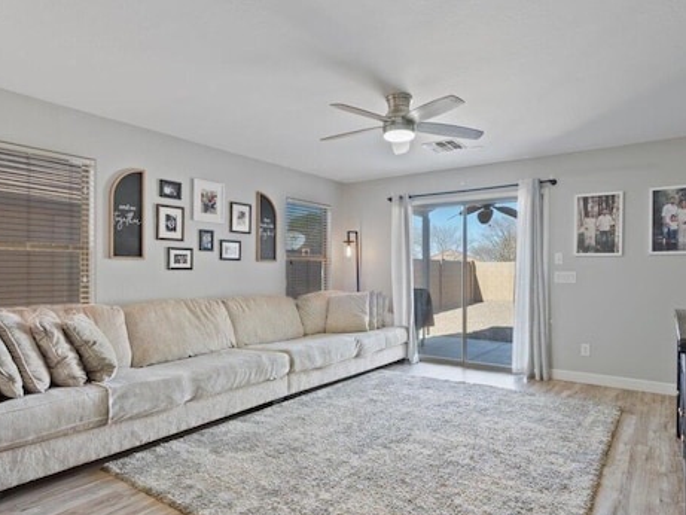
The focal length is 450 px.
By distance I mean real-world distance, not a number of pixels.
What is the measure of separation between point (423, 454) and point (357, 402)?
3.87 ft

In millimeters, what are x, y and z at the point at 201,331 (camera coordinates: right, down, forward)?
(-1274, 675, 4082)

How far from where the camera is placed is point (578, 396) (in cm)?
405

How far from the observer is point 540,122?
3.81 metres

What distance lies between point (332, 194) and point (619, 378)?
416 centimetres

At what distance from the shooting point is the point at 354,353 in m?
4.74

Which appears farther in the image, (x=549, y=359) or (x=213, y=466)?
(x=549, y=359)

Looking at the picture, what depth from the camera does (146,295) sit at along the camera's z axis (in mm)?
4145

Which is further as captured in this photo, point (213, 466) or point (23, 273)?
point (23, 273)

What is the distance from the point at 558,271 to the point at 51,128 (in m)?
4.90

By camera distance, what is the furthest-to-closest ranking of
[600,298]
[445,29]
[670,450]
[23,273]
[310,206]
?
[310,206]
[600,298]
[23,273]
[670,450]
[445,29]

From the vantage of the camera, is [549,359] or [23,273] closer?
[23,273]

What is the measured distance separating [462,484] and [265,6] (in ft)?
8.74

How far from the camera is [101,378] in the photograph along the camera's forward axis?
2891 millimetres

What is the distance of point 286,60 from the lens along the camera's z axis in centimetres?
278

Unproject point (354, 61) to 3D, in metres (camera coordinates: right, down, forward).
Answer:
(0.08, -1.17, 2.76)

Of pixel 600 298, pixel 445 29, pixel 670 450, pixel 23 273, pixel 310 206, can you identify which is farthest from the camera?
pixel 310 206

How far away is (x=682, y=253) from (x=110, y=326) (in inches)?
200

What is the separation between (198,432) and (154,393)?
20.7 inches

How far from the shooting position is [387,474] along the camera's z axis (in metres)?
2.52

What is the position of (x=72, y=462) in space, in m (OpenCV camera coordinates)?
(-1.54, 1.17, 2.55)

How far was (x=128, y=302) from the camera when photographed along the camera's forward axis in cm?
400

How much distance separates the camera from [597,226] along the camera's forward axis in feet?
15.1
